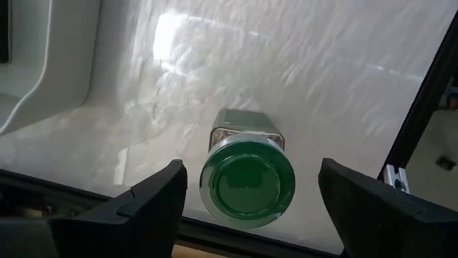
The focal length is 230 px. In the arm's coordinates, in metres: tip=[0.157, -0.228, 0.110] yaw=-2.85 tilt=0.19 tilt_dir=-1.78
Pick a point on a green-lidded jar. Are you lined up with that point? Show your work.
Green-lidded jar: at (247, 175)
Going straight down, the gripper lands at: (251, 168)
Gap right in the image ≈ -0.001 m
Gap up in the image ≈ -0.004 m
Image right, in the arm's axes = (cos(yaw), sin(yaw)) = (cos(-2.85), sin(-2.85)) = (-0.958, -0.287)
Image up, in the arm's axes = (-sin(yaw), cos(yaw)) = (0.287, -0.958)
Move = gap right × image right + gap up × image up = -0.001 × (-0.958, -0.287) + (-0.004) × (0.287, -0.958) = (0.000, 0.004) m
Goal = tip + move = (0.157, -0.228) + (0.000, 0.004) = (0.157, -0.224) m
Length of the move = √(0.000² + 0.004²) = 0.004 m
Lined up (within 0.02 m)? 0.004 < 0.02, so yes
